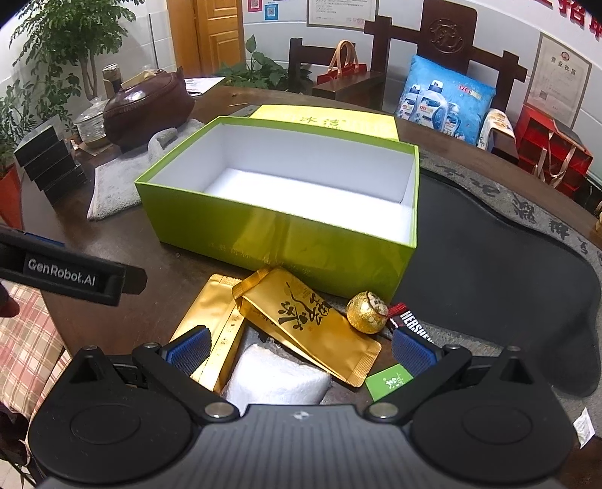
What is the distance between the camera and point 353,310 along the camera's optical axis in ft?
0.785

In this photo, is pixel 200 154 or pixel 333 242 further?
pixel 200 154

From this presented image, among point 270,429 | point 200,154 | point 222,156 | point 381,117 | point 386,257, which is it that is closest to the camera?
point 270,429

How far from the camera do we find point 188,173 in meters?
0.347

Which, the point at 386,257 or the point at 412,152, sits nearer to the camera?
the point at 386,257

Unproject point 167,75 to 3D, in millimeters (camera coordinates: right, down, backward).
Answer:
(-285, -398, -457)

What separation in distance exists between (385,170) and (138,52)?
2.573 m

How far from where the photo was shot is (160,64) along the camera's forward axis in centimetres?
184.3

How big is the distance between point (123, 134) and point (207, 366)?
508 millimetres

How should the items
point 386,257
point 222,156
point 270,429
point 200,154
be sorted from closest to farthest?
point 270,429 → point 386,257 → point 200,154 → point 222,156

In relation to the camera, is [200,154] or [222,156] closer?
[200,154]

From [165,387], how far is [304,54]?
1.769m

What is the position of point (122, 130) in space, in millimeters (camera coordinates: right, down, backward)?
(-359, -262, -438)

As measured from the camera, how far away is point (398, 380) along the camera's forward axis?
0.727 feet

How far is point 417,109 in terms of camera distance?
0.991 metres

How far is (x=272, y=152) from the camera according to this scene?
386 millimetres

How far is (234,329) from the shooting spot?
0.235m

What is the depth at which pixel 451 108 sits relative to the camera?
909mm

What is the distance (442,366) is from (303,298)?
185mm

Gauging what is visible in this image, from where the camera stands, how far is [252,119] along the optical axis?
0.353 metres

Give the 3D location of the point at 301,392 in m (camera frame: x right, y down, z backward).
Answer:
(0.001, 0.098, -0.191)

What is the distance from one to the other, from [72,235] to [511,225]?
71.9 cm

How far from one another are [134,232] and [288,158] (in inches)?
9.59
